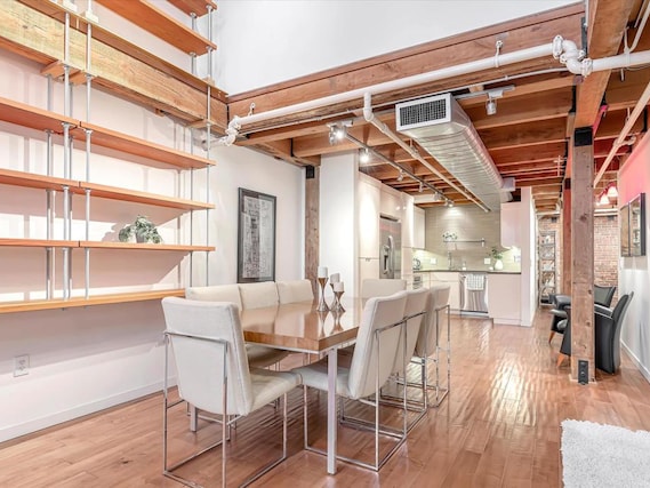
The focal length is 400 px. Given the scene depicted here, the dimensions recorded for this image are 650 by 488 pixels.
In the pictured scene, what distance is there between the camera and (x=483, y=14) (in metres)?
2.73

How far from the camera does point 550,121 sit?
4.23 metres

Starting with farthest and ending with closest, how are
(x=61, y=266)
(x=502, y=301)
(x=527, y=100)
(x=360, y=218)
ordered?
(x=502, y=301), (x=360, y=218), (x=527, y=100), (x=61, y=266)

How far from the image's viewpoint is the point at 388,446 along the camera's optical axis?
2486 millimetres

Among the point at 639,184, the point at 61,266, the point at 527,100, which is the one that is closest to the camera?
the point at 61,266

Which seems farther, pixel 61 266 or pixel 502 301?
pixel 502 301

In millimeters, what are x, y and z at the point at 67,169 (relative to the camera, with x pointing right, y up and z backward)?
(-1785, 516, -2805)

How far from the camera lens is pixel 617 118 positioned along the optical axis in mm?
4075

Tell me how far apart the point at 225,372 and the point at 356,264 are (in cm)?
349

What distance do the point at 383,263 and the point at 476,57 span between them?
3.83 m

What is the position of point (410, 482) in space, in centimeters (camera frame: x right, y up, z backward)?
(45, -124, -208)

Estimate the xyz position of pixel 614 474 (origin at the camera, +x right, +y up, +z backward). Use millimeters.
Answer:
(1520, -1214, -2094)

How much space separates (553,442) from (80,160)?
3.80m

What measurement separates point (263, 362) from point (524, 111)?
10.1ft

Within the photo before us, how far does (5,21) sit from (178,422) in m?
2.76

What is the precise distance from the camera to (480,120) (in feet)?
12.3

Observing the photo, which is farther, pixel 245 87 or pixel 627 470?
pixel 245 87

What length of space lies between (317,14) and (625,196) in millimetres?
4319

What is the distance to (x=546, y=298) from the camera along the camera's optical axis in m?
9.89

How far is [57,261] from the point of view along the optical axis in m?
2.83

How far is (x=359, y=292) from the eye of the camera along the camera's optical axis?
17.3 feet

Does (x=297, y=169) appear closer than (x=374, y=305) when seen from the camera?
No

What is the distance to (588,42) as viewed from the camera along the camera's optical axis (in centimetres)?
230
